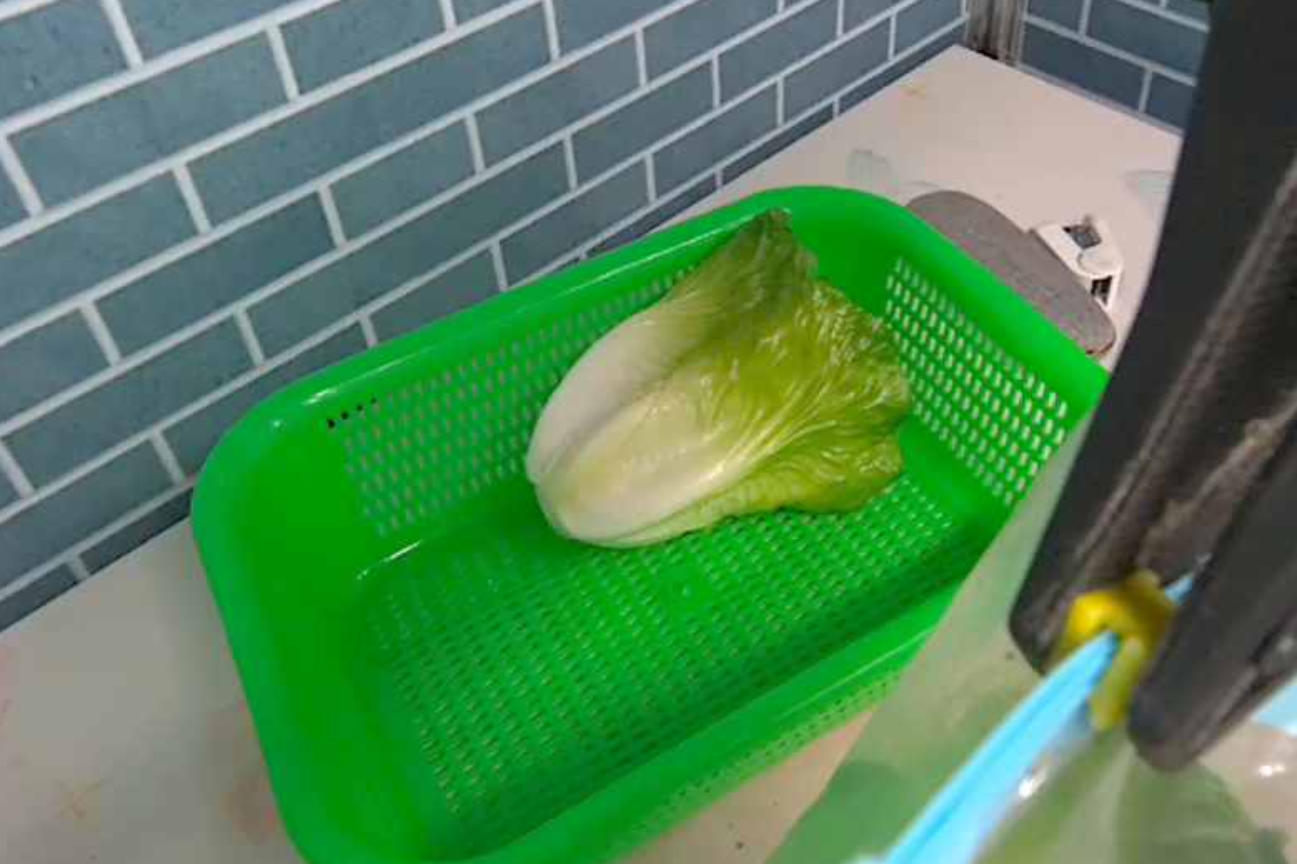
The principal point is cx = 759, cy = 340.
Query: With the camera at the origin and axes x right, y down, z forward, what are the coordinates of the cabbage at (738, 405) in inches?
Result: (0.1, -0.3, 20.3)
